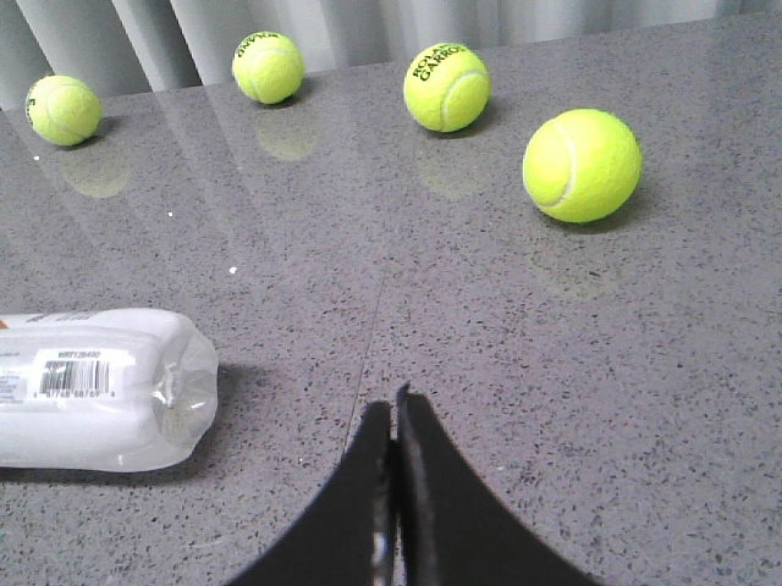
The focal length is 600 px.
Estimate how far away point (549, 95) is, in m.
0.510
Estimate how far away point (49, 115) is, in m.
0.581
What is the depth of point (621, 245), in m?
0.351
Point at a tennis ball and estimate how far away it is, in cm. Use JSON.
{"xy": [446, 79], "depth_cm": 45.1}
